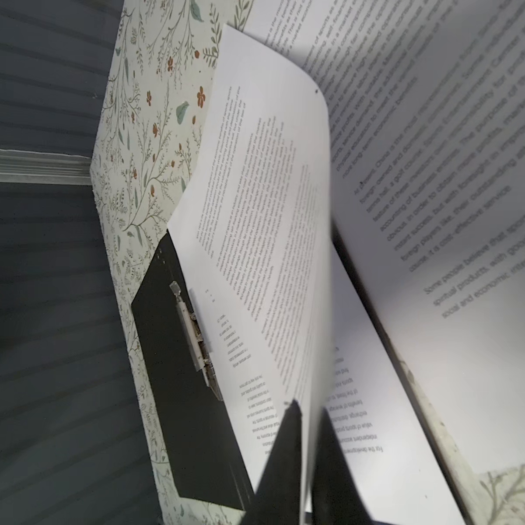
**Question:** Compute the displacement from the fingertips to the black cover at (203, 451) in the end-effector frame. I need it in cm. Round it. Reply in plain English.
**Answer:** Roughly 13 cm to the left, 28 cm down and 16 cm forward.

